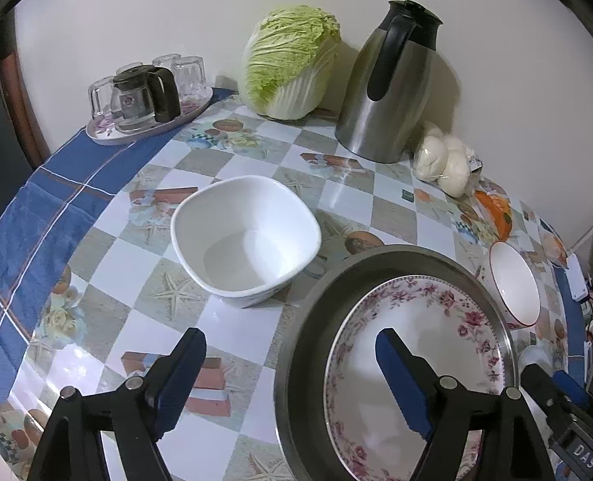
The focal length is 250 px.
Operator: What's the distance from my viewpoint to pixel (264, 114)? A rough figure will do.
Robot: About 0.39 m from the camera.
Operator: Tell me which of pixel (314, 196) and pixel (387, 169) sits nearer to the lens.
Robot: Pixel (314, 196) is nearer the lens.
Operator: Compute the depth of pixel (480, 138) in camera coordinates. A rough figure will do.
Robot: The depth is 0.40 m.
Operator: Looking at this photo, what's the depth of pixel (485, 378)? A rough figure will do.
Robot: Somewhere near 0.16 m.
